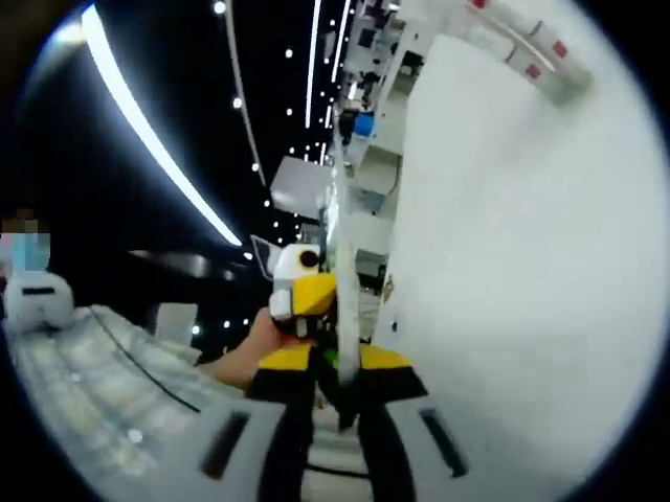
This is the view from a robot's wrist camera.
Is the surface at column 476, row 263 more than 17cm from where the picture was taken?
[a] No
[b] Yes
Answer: b
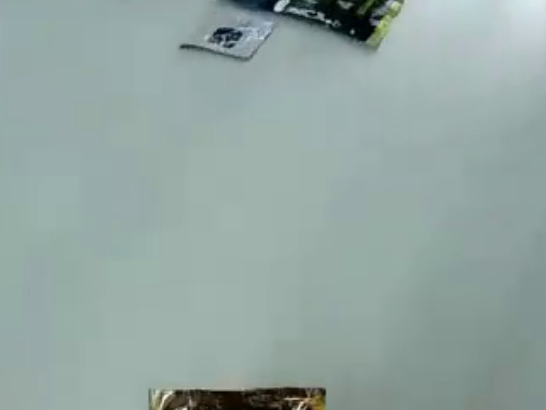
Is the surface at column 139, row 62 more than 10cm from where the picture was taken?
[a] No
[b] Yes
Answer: b
